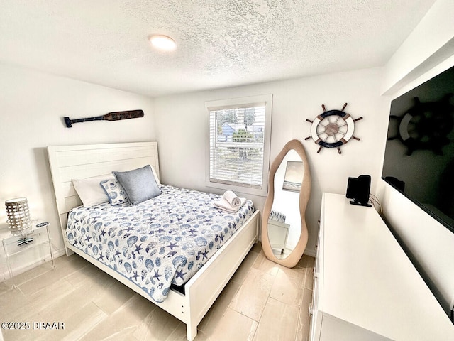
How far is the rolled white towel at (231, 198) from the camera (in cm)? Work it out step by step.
Endpoints: (225, 191), (239, 206)
Actual size ≈ 26.5 cm
Apparent size = sqrt((239 - 225)^2 + (206 - 191)^2) = 21 px
Focal length ≈ 180 px
Distance from the camera = focal length * actual size / apparent size = 180 * 26.5 / 21 = 227.1 cm
